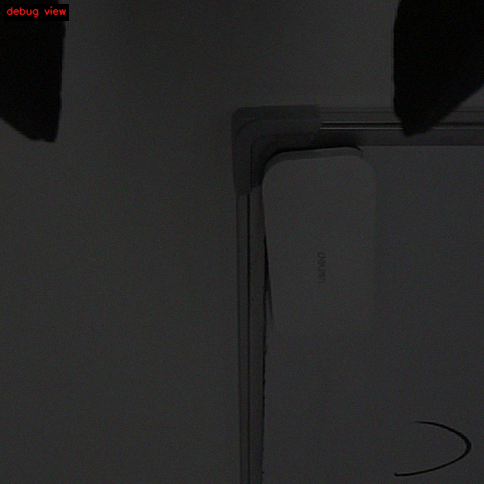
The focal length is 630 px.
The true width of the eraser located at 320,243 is 2.5 in.
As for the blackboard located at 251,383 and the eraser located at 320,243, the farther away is the blackboard.
